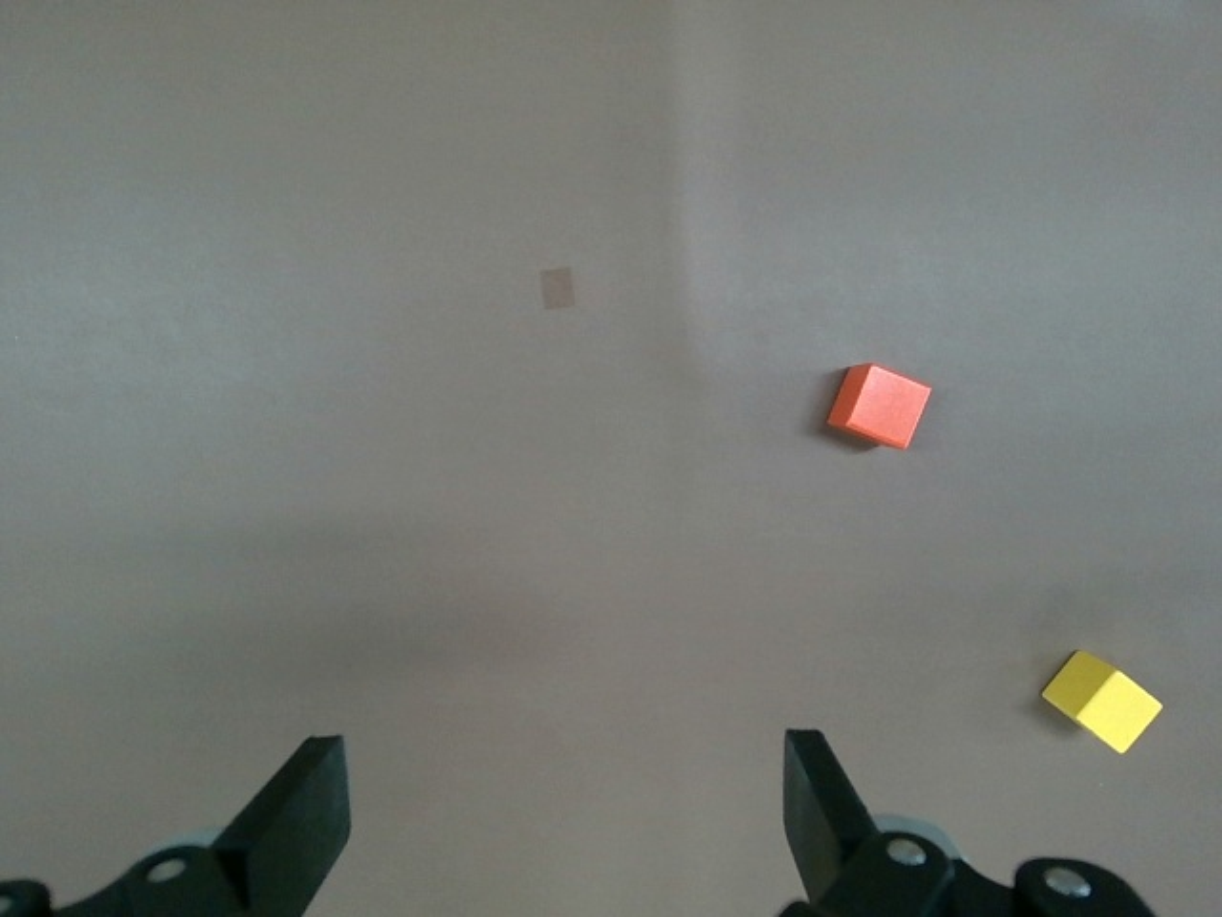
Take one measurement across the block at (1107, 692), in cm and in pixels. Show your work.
Actual size ≈ 5.1 cm
Edge pixels: (1082, 725), (1123, 672)
Apparent size = √((1123 - 1082)² + (725 - 672)²) = 67 px
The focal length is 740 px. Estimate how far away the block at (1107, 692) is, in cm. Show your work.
Depth = focal length × actual size / apparent size = 740 × 5.1 / 67 = 56.3 cm
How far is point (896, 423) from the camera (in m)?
0.540
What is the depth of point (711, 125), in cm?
55.4
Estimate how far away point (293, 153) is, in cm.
54.8
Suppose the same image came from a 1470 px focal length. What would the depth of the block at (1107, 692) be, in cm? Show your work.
Depth = focal length × actual size / apparent size = 1470 × 5.1 / 67 = 111.9 cm
